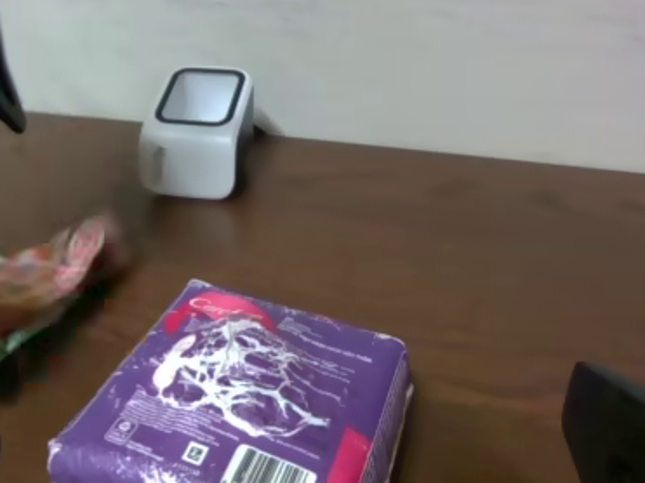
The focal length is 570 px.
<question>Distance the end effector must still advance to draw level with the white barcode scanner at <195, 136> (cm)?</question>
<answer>37.9 cm.</answer>
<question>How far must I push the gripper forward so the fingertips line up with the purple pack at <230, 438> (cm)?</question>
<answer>9.2 cm.</answer>
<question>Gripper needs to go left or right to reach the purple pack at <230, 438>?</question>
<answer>Left.</answer>
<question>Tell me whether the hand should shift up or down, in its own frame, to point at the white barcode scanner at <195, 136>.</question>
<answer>Down.</answer>
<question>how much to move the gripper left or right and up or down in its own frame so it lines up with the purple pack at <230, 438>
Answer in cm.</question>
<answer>Left by 1.4 cm, down by 9.8 cm.</answer>
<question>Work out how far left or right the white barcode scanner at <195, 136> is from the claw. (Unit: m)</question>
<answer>Left by 0.061 m.</answer>
